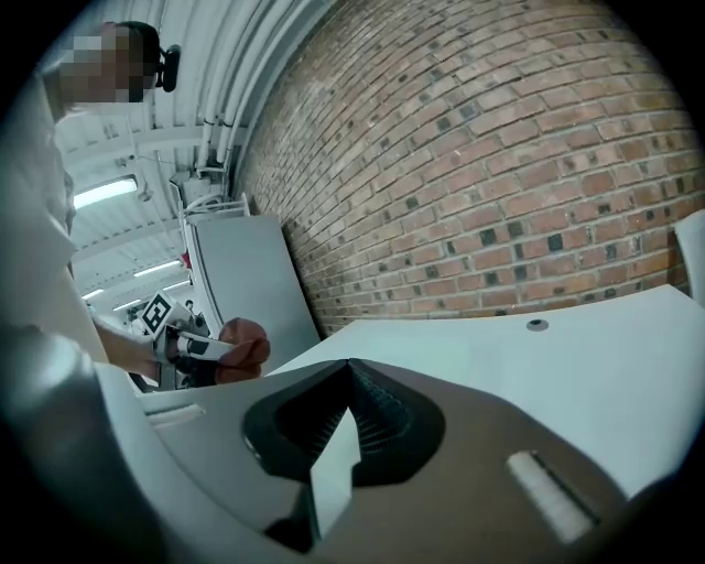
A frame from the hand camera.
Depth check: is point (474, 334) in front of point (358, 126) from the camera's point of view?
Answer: yes
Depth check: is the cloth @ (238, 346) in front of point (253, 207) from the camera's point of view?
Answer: yes
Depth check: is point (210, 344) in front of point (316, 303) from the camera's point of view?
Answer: yes
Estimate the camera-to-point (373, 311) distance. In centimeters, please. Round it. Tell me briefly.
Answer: About 76 cm from the camera.
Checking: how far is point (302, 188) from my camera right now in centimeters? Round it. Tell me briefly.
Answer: Roughly 85 cm from the viewpoint.
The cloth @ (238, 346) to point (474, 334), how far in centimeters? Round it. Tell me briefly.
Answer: ~53 cm
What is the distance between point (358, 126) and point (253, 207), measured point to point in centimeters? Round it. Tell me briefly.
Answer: I get 138 cm.
